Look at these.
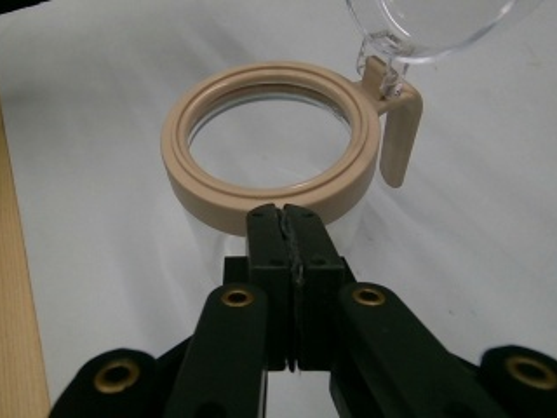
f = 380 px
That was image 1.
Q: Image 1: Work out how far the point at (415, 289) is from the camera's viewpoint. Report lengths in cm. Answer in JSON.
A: {"estimate_cm": 19.7}
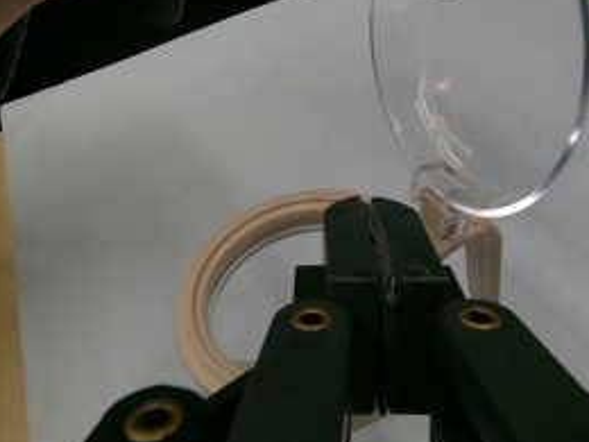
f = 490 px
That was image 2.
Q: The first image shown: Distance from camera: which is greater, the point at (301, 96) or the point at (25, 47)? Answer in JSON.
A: {"estimate": "point at (25, 47)"}
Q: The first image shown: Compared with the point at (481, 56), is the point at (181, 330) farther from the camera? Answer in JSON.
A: {"estimate": false}
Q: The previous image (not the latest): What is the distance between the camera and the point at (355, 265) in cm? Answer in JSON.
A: {"estimate_cm": 20.5}
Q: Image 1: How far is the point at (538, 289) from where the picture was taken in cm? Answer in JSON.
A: {"estimate_cm": 19.5}
